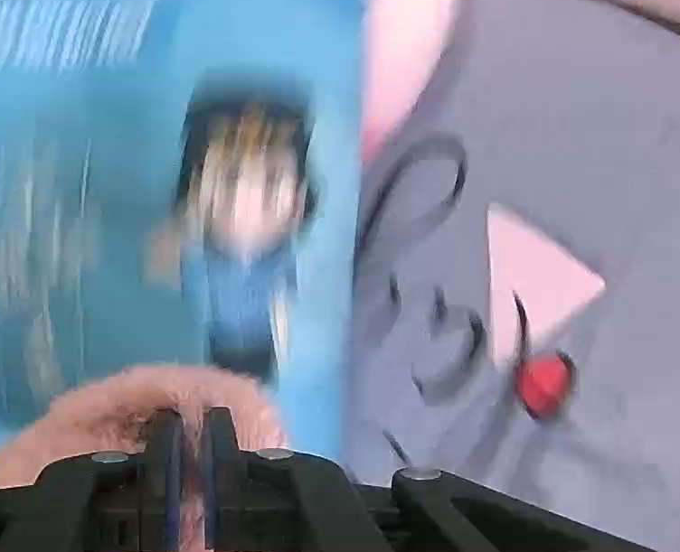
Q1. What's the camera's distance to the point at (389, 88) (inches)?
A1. ~18.9 in

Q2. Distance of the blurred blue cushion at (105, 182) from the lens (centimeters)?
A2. ~43.8 cm

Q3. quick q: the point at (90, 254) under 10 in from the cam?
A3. no

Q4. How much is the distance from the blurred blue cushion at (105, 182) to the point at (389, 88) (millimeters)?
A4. ~212 mm

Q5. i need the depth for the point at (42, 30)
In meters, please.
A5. ~0.450 m

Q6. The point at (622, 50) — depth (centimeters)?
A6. ~49.1 cm

